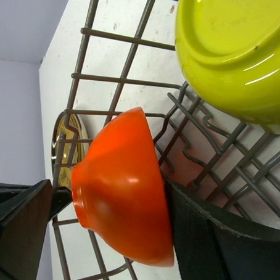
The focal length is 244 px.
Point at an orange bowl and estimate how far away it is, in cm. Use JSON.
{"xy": [119, 185], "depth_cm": 12.7}
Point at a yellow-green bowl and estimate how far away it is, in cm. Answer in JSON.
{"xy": [238, 55], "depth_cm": 8.9}
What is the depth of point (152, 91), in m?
0.237
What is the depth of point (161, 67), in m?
0.224
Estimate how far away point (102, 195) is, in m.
0.135
